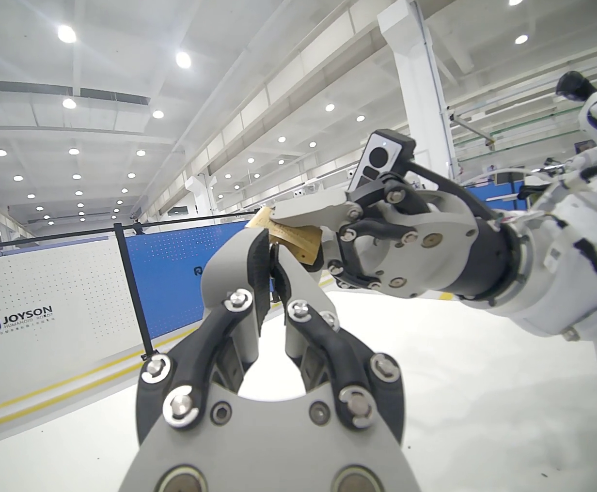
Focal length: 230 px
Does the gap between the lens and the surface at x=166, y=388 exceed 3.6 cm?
yes
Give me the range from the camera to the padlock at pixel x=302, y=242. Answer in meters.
0.136
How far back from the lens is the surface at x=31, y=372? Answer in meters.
1.322
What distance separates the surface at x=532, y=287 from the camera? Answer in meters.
0.151
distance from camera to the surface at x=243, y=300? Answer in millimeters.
86
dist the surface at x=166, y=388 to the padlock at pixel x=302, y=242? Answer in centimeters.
9.5
